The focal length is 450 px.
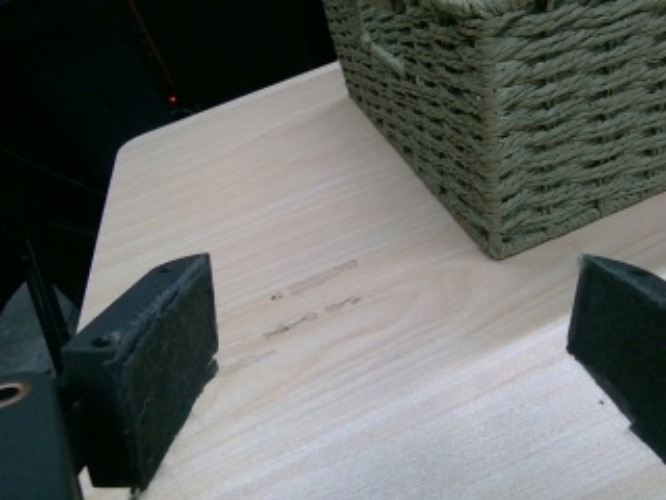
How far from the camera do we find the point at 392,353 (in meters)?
0.203

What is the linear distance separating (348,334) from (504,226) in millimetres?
91

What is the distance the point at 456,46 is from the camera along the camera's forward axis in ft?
0.595

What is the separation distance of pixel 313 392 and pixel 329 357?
19mm

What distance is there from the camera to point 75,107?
41.76 inches

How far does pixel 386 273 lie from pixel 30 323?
90.2cm

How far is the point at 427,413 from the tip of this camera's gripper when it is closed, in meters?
0.089

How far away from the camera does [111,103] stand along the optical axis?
1080 mm

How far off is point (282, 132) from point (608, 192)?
0.268m

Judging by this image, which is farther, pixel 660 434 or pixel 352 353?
pixel 352 353

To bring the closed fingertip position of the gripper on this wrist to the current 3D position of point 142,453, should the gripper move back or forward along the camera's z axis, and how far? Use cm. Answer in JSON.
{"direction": "back", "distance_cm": 4.0}

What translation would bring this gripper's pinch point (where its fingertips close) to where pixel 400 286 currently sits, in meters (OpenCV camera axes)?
(0.020, 0.011, 0.118)

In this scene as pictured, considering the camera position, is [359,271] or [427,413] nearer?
[427,413]

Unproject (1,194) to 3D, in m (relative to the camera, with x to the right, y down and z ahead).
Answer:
(-0.649, -0.108, 0.910)

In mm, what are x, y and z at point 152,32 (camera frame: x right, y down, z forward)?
(-414, -501, 1056)

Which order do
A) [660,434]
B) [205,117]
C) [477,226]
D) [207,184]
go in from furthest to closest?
[205,117], [207,184], [477,226], [660,434]

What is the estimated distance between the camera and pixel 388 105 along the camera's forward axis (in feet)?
0.996

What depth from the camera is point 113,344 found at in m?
0.069

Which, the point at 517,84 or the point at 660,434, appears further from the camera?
the point at 517,84

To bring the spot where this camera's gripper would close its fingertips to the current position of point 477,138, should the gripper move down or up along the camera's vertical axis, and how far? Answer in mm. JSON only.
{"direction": "up", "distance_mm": 56}

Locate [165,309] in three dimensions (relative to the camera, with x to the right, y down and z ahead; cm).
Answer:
(-2.9, 1.0, 7.9)

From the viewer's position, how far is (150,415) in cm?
7.5

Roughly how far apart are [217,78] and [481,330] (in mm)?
1117

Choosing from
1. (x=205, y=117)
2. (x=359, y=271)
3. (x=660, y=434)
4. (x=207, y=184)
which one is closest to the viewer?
(x=660, y=434)

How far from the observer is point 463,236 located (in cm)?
24.4

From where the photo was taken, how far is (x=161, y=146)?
0.451m
